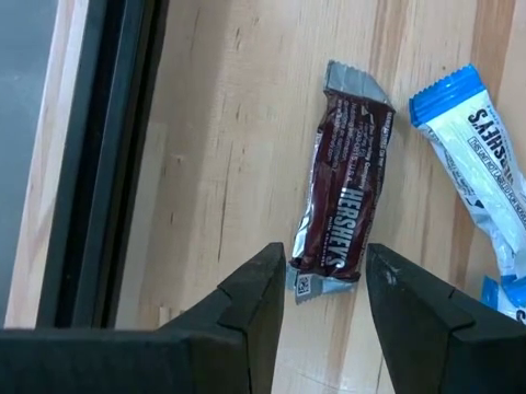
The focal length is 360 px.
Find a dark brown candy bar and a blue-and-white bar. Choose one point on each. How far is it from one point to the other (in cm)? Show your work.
Dark brown candy bar: pixel (343, 201), depth ~ 13.3 cm
Blue-and-white bar: pixel (498, 180), depth ~ 12.5 cm
Offset in the image plane ~ 5.4 cm
Depth offset = 13.3 - 12.5 = 0.8 cm
Distance = sqrt(offset in the image plane**2 + depth offset**2) = sqrt(5.4**2 + 0.8**2) = 5.5 cm
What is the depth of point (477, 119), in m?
0.129
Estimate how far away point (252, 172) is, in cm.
14.3
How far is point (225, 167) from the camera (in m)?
0.143
